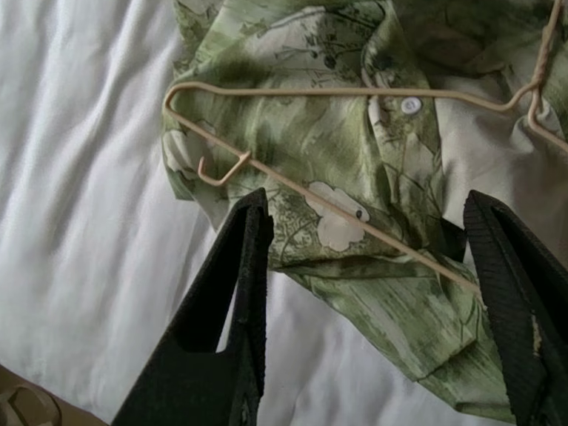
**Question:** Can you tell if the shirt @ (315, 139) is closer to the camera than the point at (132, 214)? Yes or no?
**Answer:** Yes

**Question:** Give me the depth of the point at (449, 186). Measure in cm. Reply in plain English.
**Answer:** Seen from the camera, the point at (449, 186) lies at a depth of 27.8 cm.

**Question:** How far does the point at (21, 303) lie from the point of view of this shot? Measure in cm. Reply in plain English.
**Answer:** From the lens, the point at (21, 303) is about 47.3 cm away.

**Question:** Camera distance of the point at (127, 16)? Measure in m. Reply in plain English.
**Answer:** Along the camera's viewing axis, the point at (127, 16) is 0.395 m out.

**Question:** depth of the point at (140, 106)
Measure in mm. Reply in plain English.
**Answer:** Measured from the camera, the point at (140, 106) is 403 mm away.

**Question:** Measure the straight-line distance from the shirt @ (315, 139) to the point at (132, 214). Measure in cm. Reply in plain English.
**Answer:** The shirt @ (315, 139) and the point at (132, 214) are 19.0 cm apart.

